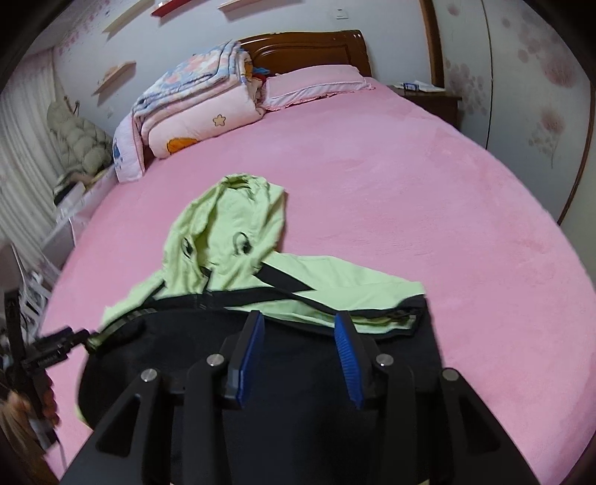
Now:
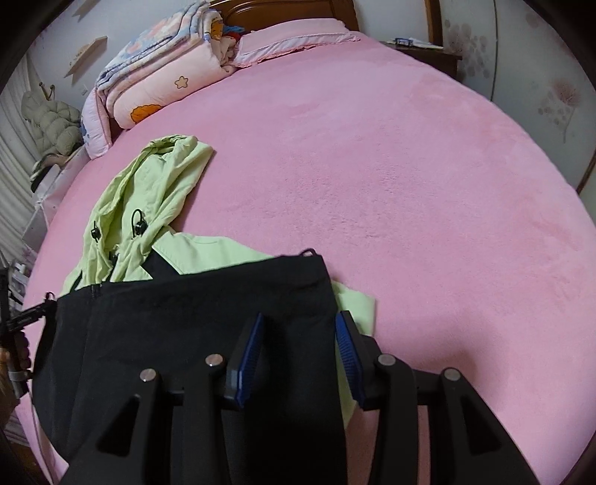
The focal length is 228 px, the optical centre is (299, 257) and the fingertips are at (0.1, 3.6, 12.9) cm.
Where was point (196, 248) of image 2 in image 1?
[303, 263]
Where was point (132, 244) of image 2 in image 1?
[236, 259]
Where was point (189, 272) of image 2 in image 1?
[309, 280]
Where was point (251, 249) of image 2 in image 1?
[352, 263]
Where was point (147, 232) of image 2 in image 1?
[258, 251]
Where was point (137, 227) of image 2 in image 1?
[243, 247]
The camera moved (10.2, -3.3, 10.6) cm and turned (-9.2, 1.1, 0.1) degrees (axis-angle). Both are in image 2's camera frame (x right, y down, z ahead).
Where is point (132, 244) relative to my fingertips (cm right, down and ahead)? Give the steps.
In image 1: (236, 259)
Lens distortion: too large to triangulate
Depth by eye ≈ 22.0 cm
Right of the camera ≈ -20.2 cm
Down from the camera ≈ -1.6 cm
From the fingertips = (right, down, depth) - fingertips = (-20.2, -1.6, 22.0) - (0.1, 3.6, 12.9) = (-20.3, -5.2, 9.1) cm
Would the fingertips close on that exact spot? no
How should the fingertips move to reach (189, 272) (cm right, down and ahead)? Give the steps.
In image 1: (309, 280)
Lens distortion: too large to triangulate
Depth by eye ≈ 18.4 cm
Right of the camera ≈ -9.8 cm
Down from the camera ≈ 1.4 cm
From the fingertips = (right, down, depth) - fingertips = (-9.8, 1.4, 18.4) - (0.1, 3.6, 12.9) = (-9.9, -2.2, 5.5) cm
Would the fingertips close on that exact spot? no
